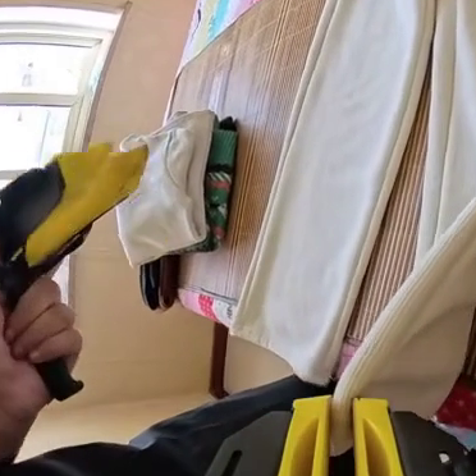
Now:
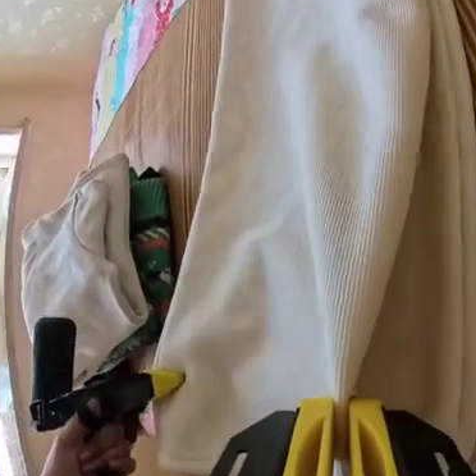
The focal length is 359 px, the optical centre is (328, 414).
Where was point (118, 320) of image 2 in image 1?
[186, 236]
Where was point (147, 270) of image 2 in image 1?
[211, 202]
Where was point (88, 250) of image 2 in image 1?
[175, 183]
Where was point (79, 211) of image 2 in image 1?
[172, 150]
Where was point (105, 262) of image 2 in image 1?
[185, 196]
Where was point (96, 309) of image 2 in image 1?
[173, 224]
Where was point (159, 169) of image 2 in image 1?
[236, 121]
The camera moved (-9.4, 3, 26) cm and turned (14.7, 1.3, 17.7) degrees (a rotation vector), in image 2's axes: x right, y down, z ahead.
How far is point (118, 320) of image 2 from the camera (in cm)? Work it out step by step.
In image 1: (186, 236)
Lens distortion: too large to triangulate
Estimated depth ≈ 36.2 cm
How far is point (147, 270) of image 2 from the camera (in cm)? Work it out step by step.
In image 1: (211, 202)
Lens distortion: too large to triangulate
Estimated depth ≈ 41.2 cm
